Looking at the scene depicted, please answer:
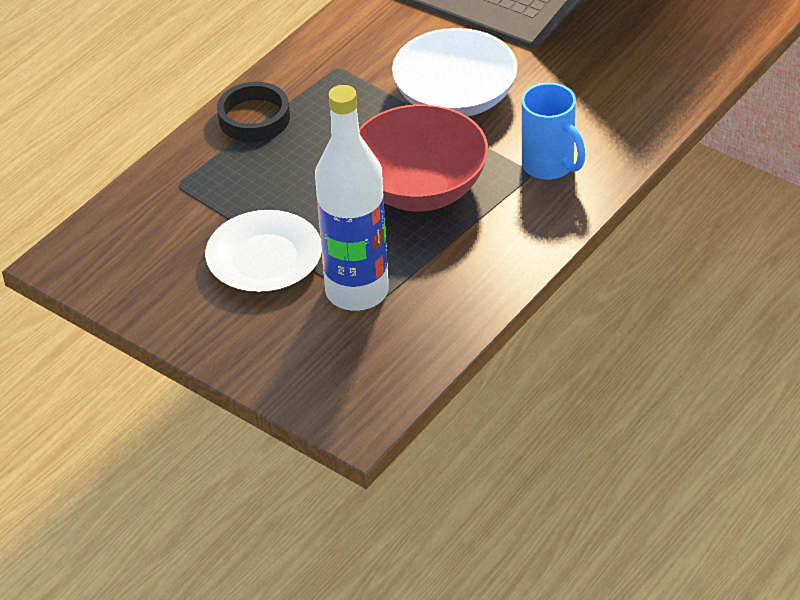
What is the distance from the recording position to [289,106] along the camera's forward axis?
2.724m

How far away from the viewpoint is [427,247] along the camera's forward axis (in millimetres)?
2528

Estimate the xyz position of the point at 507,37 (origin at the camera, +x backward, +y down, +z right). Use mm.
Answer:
(-2801, -354, 145)

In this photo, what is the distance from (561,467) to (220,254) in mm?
800

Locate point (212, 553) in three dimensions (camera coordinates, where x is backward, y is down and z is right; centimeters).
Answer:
(-301.0, 36.7, -27.1)

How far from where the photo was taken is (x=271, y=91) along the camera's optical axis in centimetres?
271.6

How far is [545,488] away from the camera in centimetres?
307.1

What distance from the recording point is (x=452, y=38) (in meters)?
2.754

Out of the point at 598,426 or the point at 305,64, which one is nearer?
the point at 305,64

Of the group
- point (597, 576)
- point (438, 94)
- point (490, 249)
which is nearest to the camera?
point (490, 249)

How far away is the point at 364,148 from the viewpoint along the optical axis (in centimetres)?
231.9

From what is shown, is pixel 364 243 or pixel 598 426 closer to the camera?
pixel 364 243

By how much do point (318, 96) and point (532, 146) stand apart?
324 mm

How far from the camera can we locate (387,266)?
2461 mm

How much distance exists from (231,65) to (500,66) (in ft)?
3.796

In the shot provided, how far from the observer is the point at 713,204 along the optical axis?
3.486 m

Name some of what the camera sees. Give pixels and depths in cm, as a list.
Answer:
- bowl (455, 70): 275.4 cm

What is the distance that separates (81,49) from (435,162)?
1.401 meters
